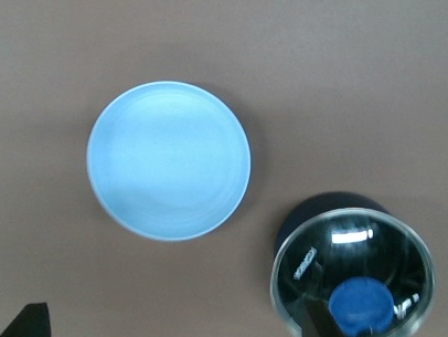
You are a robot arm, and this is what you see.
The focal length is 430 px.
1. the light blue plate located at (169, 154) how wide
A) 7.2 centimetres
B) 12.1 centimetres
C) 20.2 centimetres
C
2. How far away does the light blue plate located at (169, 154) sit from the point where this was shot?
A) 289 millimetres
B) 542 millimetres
B
